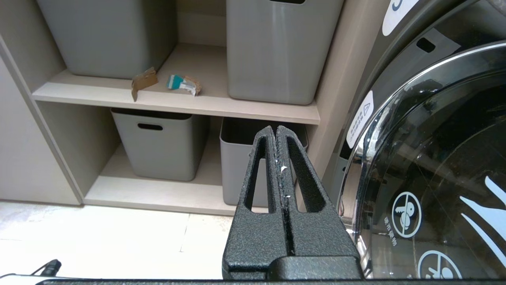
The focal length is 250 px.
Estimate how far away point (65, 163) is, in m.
0.793
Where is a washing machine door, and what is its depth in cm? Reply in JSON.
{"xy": [435, 178], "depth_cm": 27.8}
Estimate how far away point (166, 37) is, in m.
0.841
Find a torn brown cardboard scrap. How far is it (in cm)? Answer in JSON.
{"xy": [144, 81], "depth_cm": 72.0}
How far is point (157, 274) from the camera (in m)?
0.764
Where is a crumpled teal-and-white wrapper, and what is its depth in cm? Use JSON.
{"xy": [184, 84], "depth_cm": 73.2}
